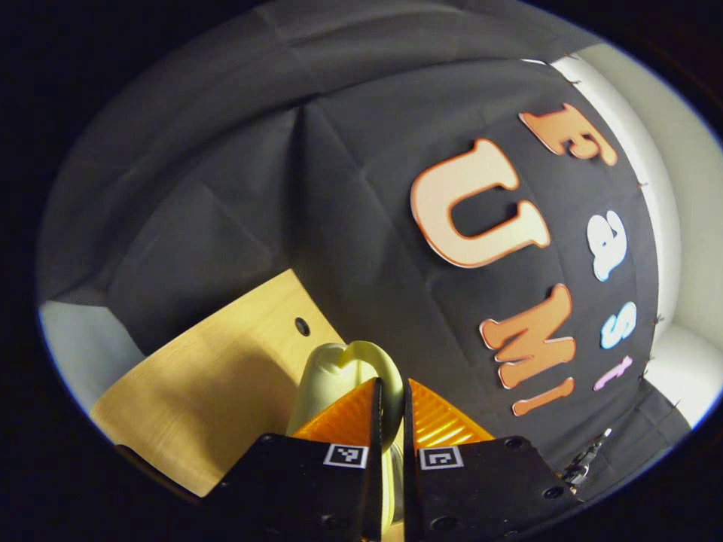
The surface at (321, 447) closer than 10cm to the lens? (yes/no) yes
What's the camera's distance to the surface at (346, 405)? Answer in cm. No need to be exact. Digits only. 10
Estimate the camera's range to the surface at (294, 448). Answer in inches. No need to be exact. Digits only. 2
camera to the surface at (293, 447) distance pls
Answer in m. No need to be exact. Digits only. 0.06
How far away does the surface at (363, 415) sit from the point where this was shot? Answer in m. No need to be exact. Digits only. 0.09
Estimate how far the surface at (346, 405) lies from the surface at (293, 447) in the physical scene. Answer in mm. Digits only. 46
